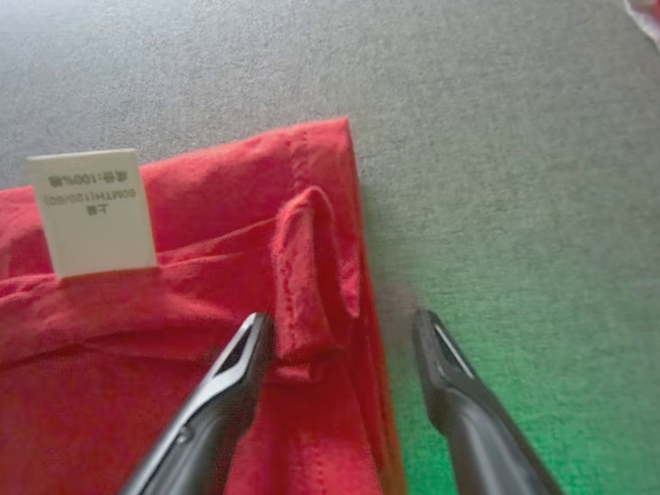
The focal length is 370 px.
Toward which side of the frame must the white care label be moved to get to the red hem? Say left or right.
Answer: right
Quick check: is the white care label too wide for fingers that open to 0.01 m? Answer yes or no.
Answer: yes
